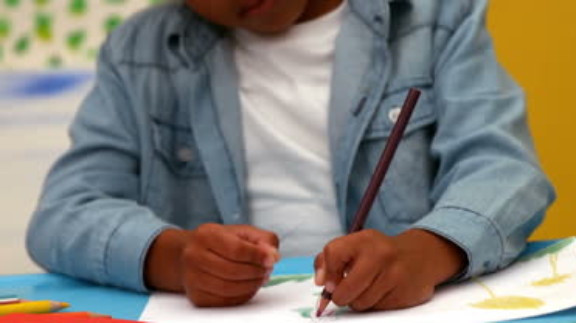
Teleop here, how wide is the colored pencil @ (378,177) so I can set the jaws?
-> 8 mm
Looking at this photo, what's the depth of the white paper @ (447,303)?
[a] 3997 mm
[b] 758 mm
[c] 2296 mm
[d] 1319 mm
-> [b] 758 mm
Which is nearer to us in this shot, the shirt sleeve @ (98,194) or the cuff of sleeve @ (468,238)?
[a] the cuff of sleeve
[b] the shirt sleeve
-> [a] the cuff of sleeve
If I'm looking through this camera, how far away is the colored pencil @ (378,177)?
[a] 7911 mm
[b] 1711 mm
[c] 795 mm
[d] 3679 mm
-> [c] 795 mm
